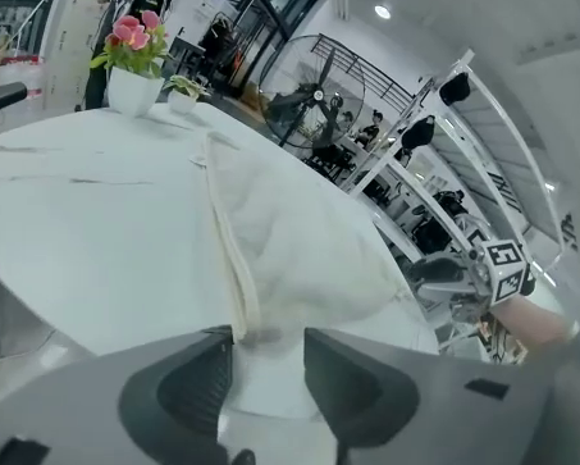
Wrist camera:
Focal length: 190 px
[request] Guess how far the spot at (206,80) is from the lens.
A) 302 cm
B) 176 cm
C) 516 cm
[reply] A)
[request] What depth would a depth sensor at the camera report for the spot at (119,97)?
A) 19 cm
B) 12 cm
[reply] A)
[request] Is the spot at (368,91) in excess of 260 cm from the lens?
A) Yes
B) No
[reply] A)
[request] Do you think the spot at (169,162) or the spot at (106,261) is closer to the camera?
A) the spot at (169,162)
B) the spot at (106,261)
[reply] B)
